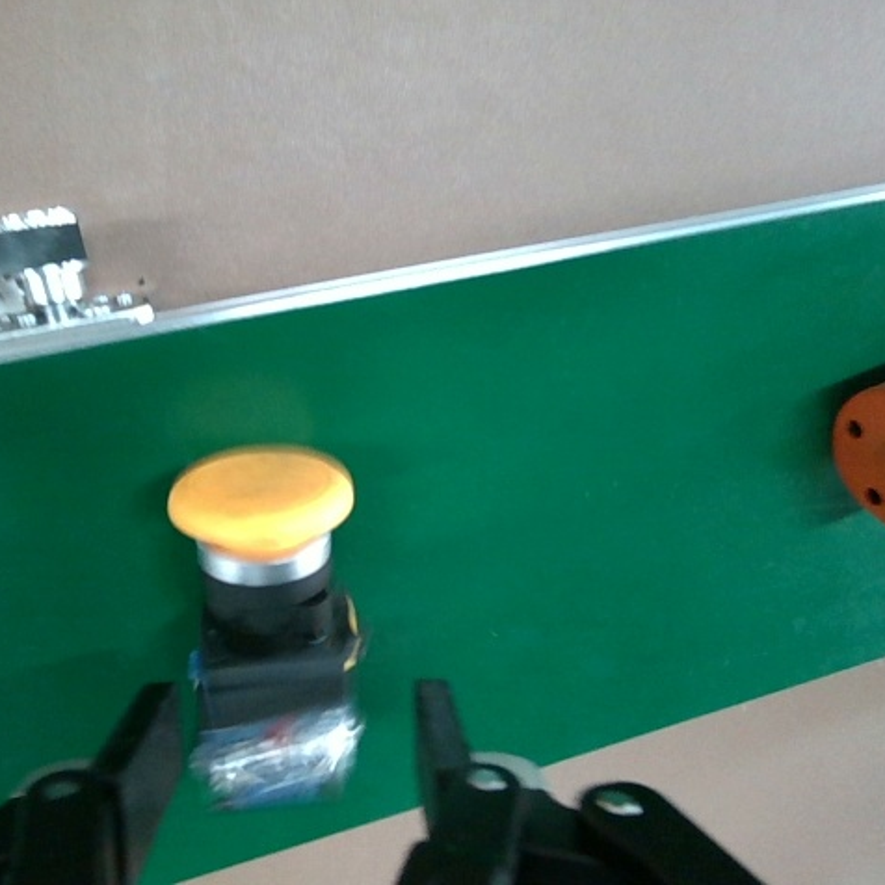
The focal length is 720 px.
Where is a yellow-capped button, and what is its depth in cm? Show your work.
Position in the image: (255, 502)
Edge pixels: (168, 503), (352, 503)
Size in pixels = 352 - 168 = 184 px
True size: about 4.0 cm
Depth = focal length * true size / size in pixels = 720 * 4.0 / 184 = 15.7 cm
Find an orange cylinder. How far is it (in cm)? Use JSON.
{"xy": [884, 424], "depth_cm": 18.7}
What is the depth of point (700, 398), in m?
0.19
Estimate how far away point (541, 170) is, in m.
0.24
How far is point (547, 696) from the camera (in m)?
0.20
